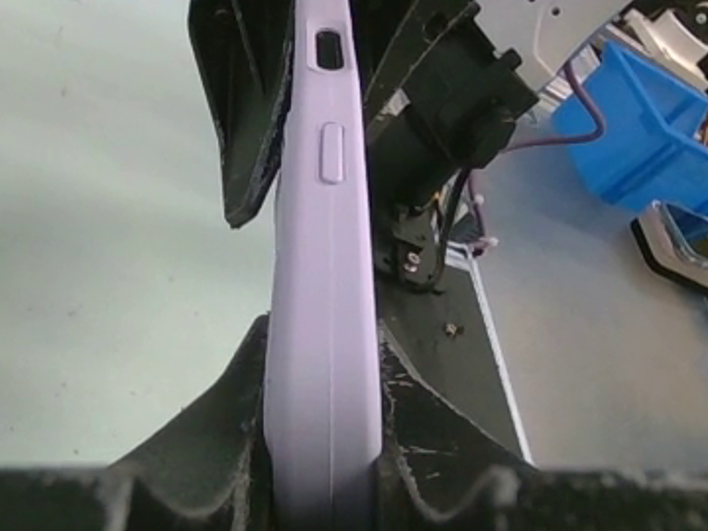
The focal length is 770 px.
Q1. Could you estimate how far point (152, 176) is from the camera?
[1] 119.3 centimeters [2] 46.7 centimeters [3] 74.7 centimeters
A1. 2

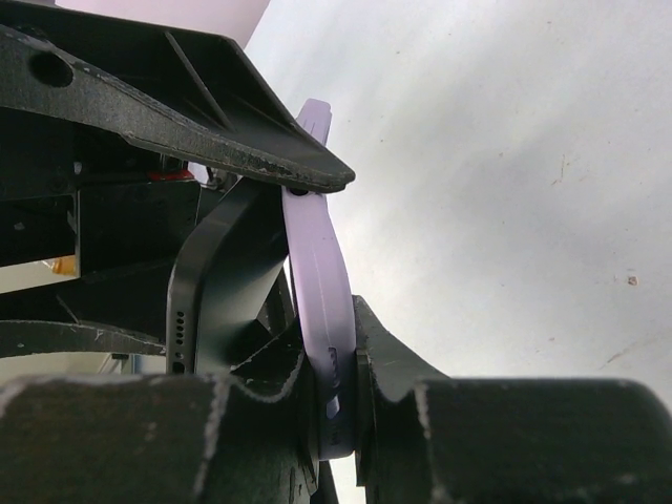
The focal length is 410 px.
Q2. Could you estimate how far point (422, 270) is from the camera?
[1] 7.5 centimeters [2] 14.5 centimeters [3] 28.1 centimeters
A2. 3

